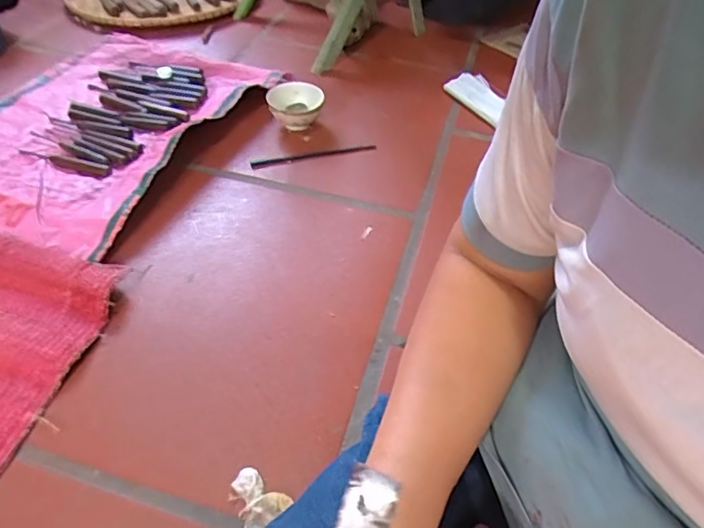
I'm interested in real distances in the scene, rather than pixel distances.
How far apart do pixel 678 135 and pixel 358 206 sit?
655 mm

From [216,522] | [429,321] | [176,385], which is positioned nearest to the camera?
[429,321]

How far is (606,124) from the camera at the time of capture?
0.22m

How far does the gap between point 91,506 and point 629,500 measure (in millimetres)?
505

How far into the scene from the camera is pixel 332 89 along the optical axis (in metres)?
1.06

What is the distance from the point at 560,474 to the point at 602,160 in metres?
0.17

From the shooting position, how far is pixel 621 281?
8.56 inches

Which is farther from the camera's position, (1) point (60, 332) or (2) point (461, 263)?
(1) point (60, 332)

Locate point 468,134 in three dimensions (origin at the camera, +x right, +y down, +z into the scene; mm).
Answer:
(224, -249, 991)

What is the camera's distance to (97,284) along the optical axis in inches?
26.75

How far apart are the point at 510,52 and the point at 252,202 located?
32.49 inches

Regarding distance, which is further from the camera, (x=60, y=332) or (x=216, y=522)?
(x=60, y=332)

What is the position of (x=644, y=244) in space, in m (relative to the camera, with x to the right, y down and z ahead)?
(0.118, -0.008, 0.209)

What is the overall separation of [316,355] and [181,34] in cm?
89.7

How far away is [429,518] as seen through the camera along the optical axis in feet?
0.91

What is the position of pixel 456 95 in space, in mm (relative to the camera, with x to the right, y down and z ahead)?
(213, -343, 1051)

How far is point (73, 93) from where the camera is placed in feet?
3.30

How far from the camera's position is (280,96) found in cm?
97.1

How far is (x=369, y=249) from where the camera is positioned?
78.7 centimetres

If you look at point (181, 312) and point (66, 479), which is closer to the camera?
point (66, 479)

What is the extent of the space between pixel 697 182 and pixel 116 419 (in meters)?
0.59

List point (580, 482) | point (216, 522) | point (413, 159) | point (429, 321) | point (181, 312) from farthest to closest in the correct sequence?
point (413, 159), point (181, 312), point (216, 522), point (429, 321), point (580, 482)

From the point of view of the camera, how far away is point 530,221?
29.0 cm
